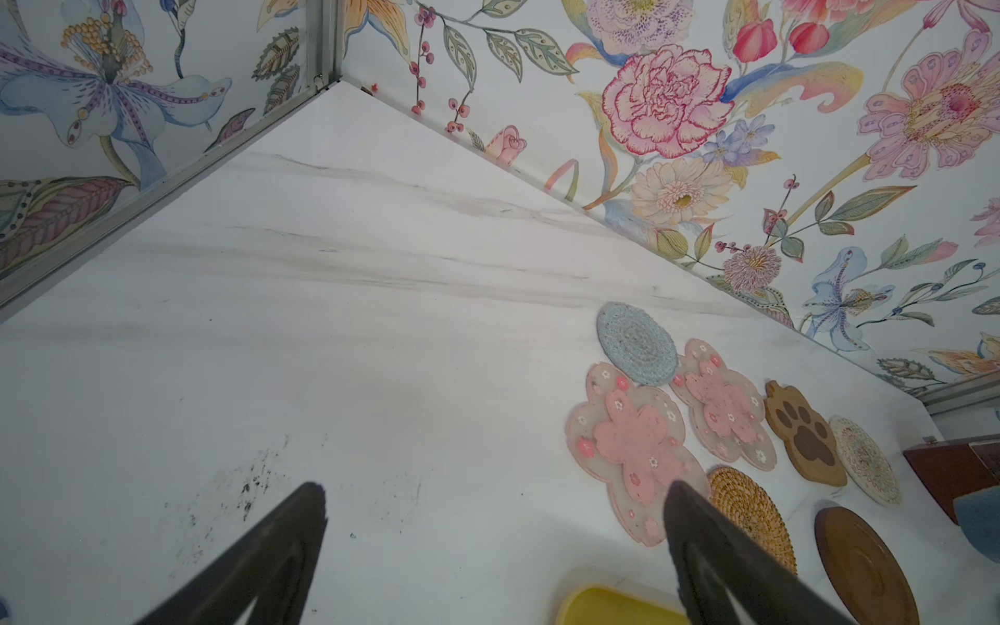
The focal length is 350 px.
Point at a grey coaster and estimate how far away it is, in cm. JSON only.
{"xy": [637, 344], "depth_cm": 41.5}
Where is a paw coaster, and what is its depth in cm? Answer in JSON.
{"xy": [800, 426], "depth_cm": 45.2}
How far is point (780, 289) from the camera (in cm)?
61.3
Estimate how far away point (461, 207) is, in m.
0.434
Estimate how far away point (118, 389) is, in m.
0.216
